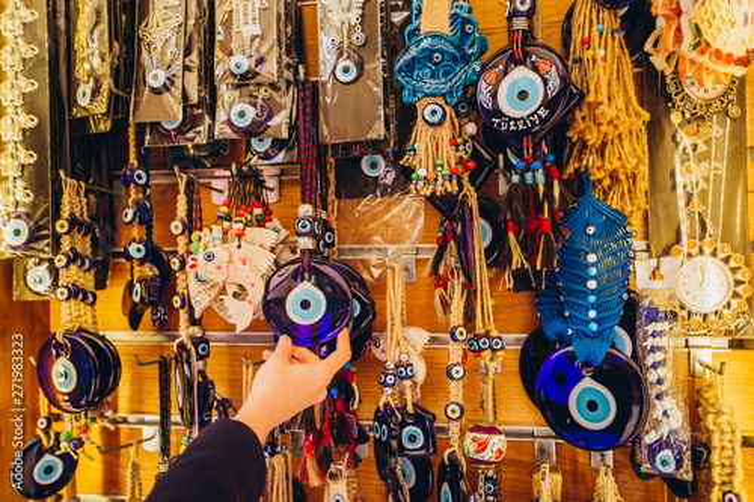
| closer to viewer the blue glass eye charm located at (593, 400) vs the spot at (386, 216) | the blue glass eye charm located at (593, 400) |
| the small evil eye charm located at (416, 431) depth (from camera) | 0.661 m |
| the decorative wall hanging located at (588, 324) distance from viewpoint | 0.615 m |
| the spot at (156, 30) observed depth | 0.700 m |
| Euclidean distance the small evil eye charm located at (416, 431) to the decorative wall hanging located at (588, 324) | 0.234 m |
